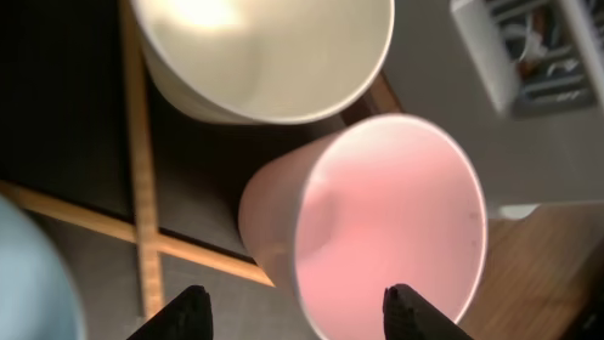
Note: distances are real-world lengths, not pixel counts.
How much is the distance from the spot at pixel (x=193, y=256) to the spot at pixel (x=68, y=187)? No need to be exact.

Roughly 0.06 metres.

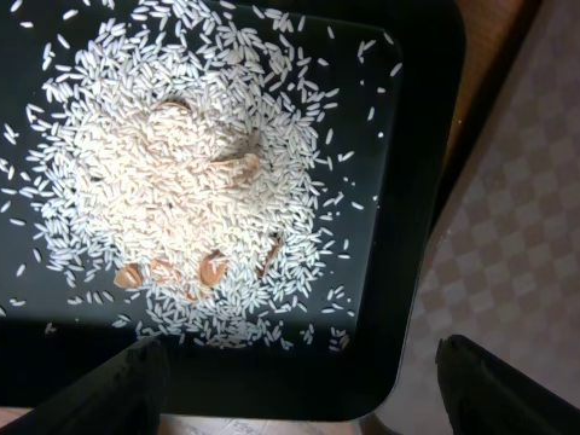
How much is the distance from the spot at pixel (x=103, y=32) to the spot at pixel (x=17, y=30)? No need to be exact.

Roughly 0.03 metres.

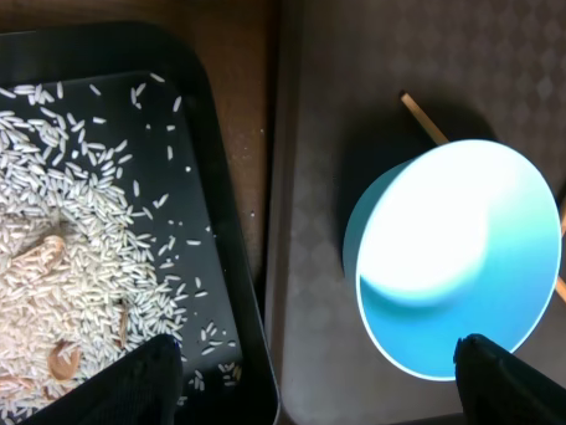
How much is the distance from the spot at pixel (x=512, y=234) to the spot at pixel (x=416, y=50)? No need to be exact.

Roughly 0.12 metres.

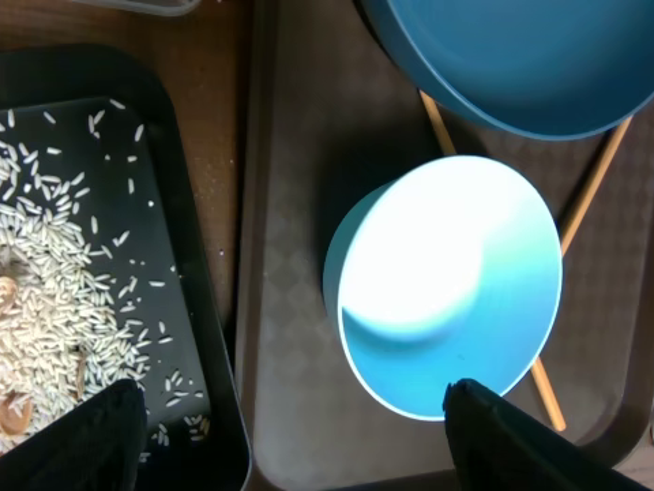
How much is the distance from the spot at pixel (x=568, y=92) to the spot at pixel (x=304, y=232)? No need to be exact.

Roughly 0.16 metres.

